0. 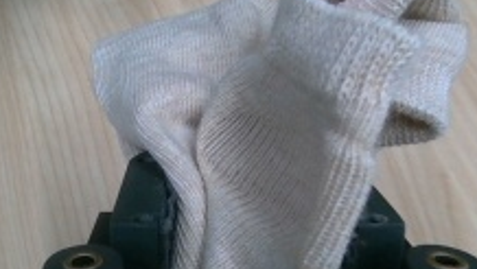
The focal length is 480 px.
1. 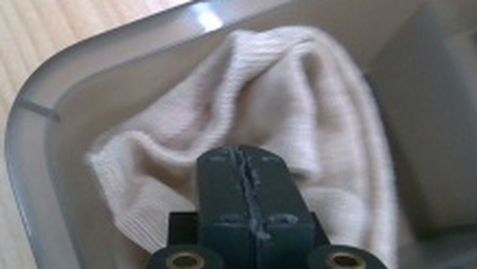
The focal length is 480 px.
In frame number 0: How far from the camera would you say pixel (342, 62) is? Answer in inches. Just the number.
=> 2.8
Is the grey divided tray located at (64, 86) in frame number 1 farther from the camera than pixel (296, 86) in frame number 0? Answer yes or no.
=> yes
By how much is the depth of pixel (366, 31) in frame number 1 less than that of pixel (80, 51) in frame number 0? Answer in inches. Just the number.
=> 2.7
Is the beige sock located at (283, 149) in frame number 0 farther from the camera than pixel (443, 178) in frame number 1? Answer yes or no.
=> no
